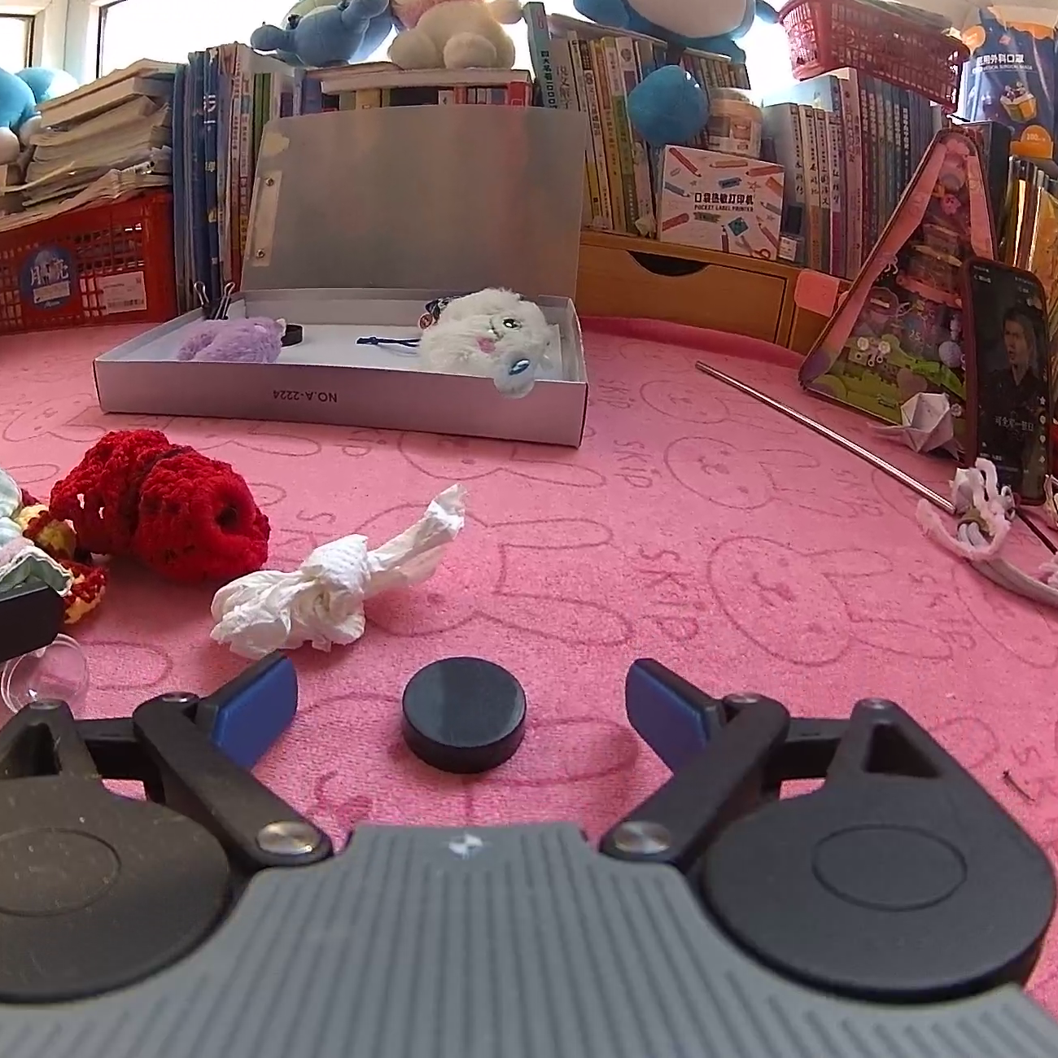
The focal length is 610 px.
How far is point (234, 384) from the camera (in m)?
0.308
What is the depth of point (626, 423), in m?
0.341
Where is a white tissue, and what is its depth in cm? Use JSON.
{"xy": [264, 611], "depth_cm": 15.9}
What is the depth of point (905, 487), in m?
0.293
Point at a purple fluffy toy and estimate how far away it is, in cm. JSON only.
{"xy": [246, 339], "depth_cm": 35.4}
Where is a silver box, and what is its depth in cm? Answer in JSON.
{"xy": [382, 211], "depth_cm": 49.3}
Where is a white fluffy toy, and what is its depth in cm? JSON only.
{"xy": [495, 336], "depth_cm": 34.2}
